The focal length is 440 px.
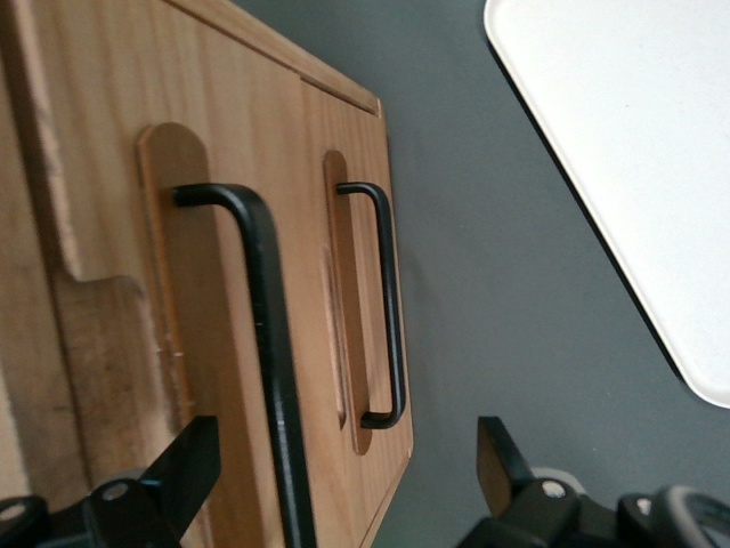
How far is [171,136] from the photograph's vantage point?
14.5 cm

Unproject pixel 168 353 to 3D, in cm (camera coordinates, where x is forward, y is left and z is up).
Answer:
(14.2, 6.6, -2.6)

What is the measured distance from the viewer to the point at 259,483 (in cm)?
17.8

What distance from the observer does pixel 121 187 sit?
0.128 m

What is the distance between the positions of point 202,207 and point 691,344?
1.233ft

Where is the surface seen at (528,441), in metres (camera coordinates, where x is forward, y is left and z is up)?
(0.408, -0.147, -0.156)

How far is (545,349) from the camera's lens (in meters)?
0.388

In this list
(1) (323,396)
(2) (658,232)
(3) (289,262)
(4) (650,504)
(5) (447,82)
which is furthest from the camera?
(5) (447,82)

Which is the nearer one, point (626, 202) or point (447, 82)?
point (626, 202)

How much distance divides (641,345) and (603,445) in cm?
9.8

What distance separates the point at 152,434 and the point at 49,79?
0.344 feet

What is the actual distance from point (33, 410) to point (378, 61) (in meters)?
0.375

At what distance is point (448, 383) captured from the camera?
1.397 ft

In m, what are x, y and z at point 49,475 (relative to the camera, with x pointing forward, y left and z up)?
(0.111, 0.082, -0.051)

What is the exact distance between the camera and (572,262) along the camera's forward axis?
0.367m

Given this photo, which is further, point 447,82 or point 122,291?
point 447,82

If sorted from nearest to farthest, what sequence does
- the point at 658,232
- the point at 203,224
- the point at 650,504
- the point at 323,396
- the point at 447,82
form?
the point at 650,504 → the point at 203,224 → the point at 323,396 → the point at 658,232 → the point at 447,82

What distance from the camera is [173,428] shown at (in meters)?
0.144

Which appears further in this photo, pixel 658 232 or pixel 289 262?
pixel 658 232

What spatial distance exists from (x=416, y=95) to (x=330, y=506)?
329mm

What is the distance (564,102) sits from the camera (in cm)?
34.6

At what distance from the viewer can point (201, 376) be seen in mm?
152

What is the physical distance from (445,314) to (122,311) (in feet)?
1.046
